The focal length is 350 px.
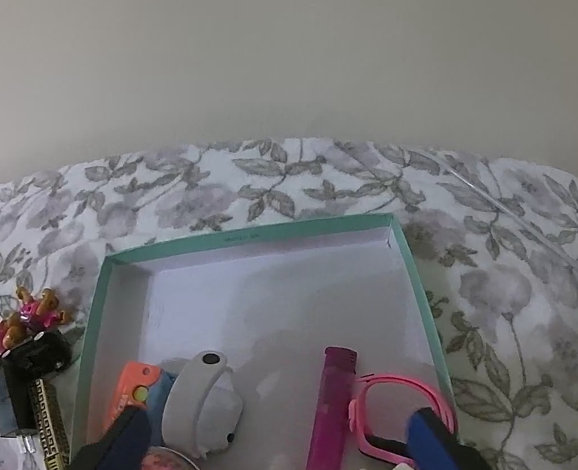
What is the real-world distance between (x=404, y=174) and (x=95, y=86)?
0.376m

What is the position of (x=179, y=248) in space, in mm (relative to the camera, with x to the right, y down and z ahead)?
(-83, 9, 258)

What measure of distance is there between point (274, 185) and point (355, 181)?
0.247ft

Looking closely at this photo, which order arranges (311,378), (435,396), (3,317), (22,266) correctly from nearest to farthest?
(435,396)
(311,378)
(3,317)
(22,266)

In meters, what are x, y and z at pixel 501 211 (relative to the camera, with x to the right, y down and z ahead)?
(0.202, -0.032, 0.291)

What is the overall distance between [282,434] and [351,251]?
0.469ft

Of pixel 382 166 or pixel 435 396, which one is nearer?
pixel 435 396

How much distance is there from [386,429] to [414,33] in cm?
35.0

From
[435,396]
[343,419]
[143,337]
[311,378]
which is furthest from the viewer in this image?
[143,337]

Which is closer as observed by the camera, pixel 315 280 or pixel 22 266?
pixel 315 280

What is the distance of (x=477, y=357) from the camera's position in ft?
0.661

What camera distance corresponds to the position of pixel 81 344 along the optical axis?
233 millimetres

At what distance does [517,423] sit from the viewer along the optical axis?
0.546 feet

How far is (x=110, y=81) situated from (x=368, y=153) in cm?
31.5

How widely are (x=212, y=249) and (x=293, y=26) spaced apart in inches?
9.44

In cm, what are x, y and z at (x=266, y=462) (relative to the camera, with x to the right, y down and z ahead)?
(-1.2, 12.9, 16.8)

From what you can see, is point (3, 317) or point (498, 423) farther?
point (3, 317)

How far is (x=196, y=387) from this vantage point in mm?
159

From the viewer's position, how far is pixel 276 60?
337mm

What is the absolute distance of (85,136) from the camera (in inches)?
16.25

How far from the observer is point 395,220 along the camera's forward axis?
0.248m

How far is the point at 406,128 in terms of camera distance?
1.201ft

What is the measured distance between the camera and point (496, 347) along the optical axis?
0.671 feet
